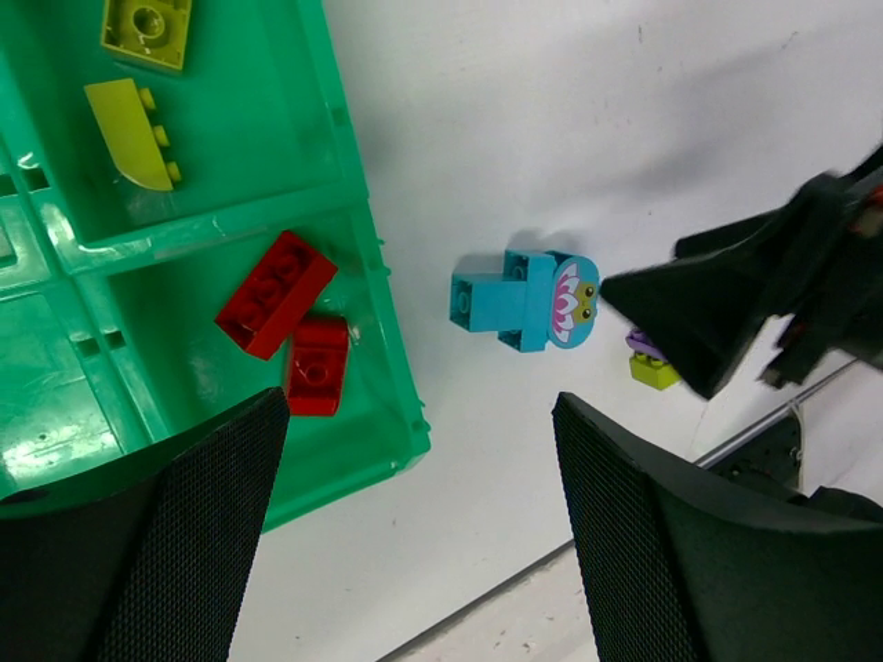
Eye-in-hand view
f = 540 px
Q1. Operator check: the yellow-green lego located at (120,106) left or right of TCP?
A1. left

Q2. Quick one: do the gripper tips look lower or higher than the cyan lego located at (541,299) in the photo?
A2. lower

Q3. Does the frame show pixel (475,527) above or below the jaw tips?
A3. below

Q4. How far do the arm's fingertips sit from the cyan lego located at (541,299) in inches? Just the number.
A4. 8.5

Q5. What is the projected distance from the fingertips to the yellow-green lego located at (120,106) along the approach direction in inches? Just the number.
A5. 5.3

